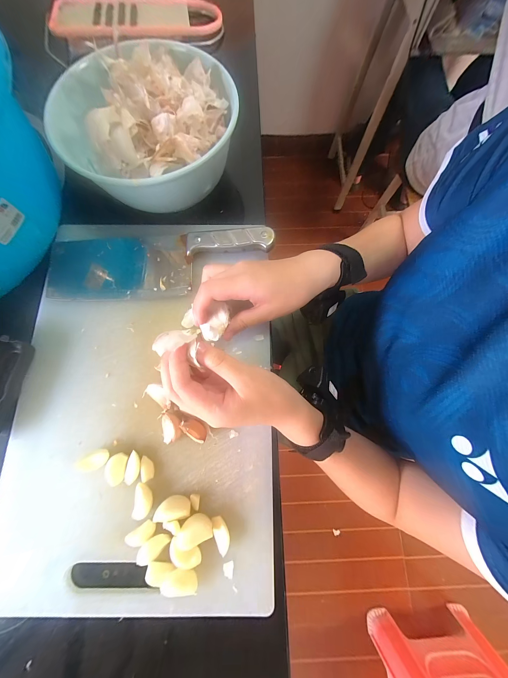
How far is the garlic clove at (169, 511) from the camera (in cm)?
21.3
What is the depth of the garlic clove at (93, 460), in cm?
22.2
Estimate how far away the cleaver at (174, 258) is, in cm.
26.6
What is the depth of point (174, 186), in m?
0.223
